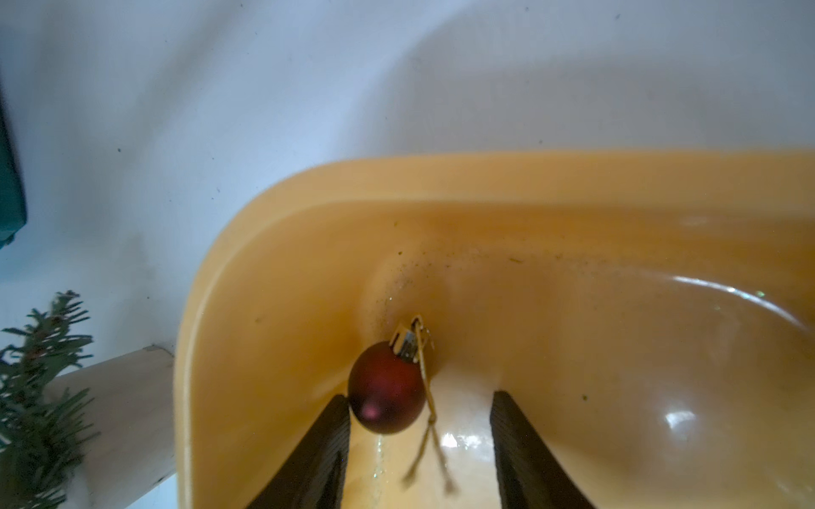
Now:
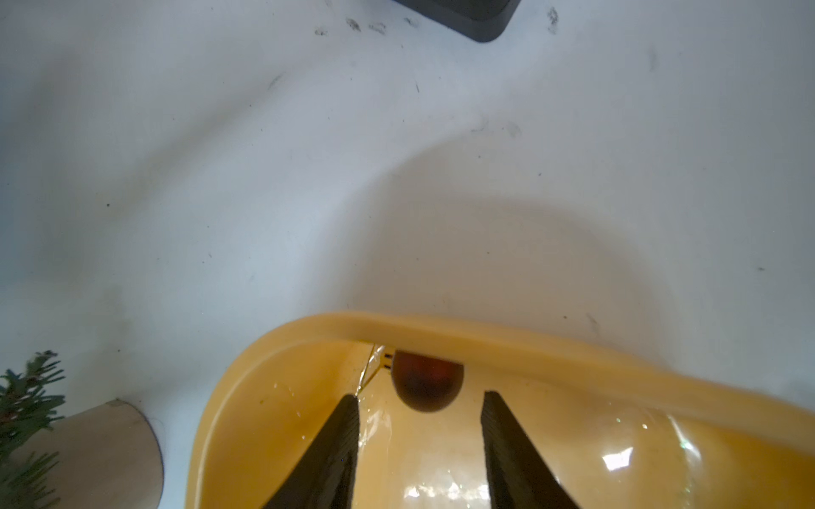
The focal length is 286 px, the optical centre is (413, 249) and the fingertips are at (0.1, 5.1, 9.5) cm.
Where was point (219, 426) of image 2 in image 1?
[199, 344]
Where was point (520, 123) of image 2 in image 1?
out of view
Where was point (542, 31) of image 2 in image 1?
out of view
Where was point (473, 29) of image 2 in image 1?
out of view
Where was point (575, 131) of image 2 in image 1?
out of view
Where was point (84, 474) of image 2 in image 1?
[122, 411]
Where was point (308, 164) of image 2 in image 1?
[310, 65]
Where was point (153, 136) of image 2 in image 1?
[149, 65]
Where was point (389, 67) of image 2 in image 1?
out of view
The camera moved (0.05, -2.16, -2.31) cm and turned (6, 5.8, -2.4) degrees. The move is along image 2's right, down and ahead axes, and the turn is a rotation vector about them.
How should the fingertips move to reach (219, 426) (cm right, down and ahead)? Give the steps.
Match in image 1: (199, 344)
Lens distortion: small
Without the rotation = (199, 344) rotated by (-6, -5.8, 2.4) degrees = (134, 378)
Parallax in x = 134 - 219 = -85 px
Pixels from centre = 134 - 413 = -279 px
Depth = (focal length · move right - pixels from centre · move ahead) / parallax = (286 · 0.05 - (-279) · (-2.31)) / (-85) = (14.3 - 644.49) / (-85) = -630.19 / (-85) = 7.4 cm
Right of the camera ≈ -5.1 cm
Down from the camera ≈ 4.3 cm
Offset = (right, down, depth) - fingertips = (-5.1, 4.3, 7.4) - (0.1, 5.1, 9.5) = (-5.2, -0.8, -2.1) cm
Between the fingers? no
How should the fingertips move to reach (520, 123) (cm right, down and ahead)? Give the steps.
Match in image 1: out of view, so can't triangulate
Depth ≈ 11.8 cm
Right of the camera ≈ 4.4 cm
Down from the camera ≈ -4.9 cm
Offset = (right, down, depth) - fingertips = (4.4, -4.9, 11.8) - (0.1, 5.1, 9.5) = (4.3, -10.0, 2.3) cm
Between the fingers? no
